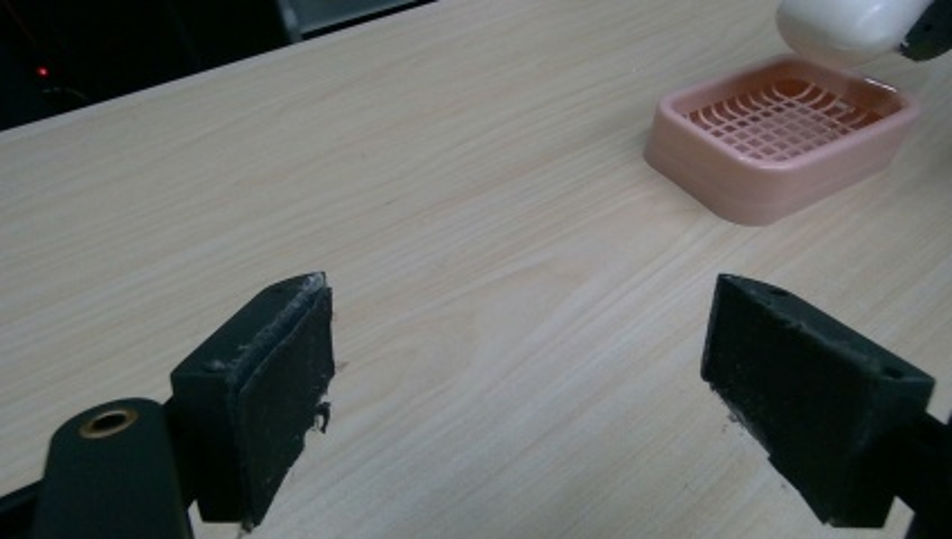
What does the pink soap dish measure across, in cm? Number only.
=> 12.5
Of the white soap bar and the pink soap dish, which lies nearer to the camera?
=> white soap bar
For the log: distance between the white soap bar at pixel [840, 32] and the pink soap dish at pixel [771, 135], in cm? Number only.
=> 6.9
